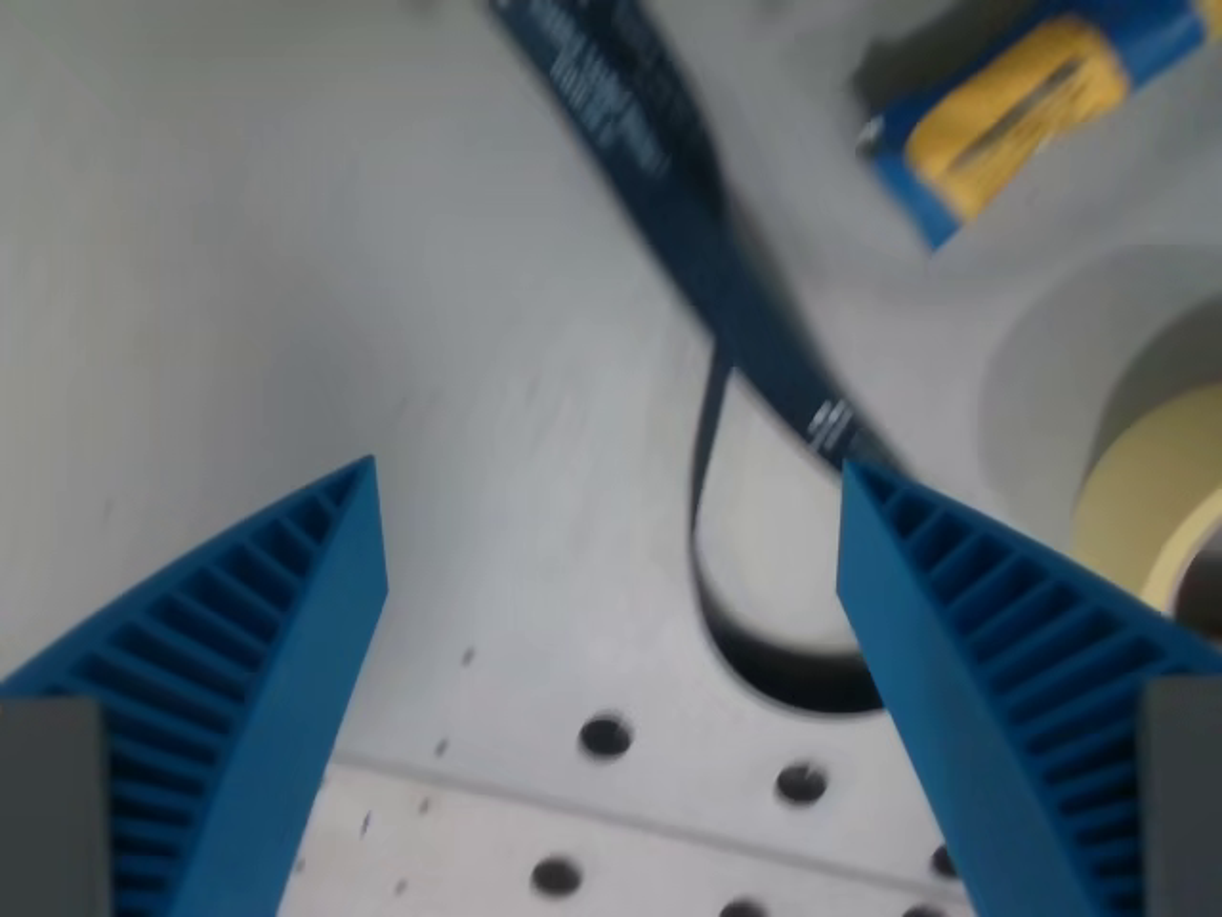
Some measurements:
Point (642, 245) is 0.0cm above the table.
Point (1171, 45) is 2.7cm above the table.
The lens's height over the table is 31.6cm.
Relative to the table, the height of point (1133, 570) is 3.4cm.
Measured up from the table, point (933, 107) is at 2.4cm.
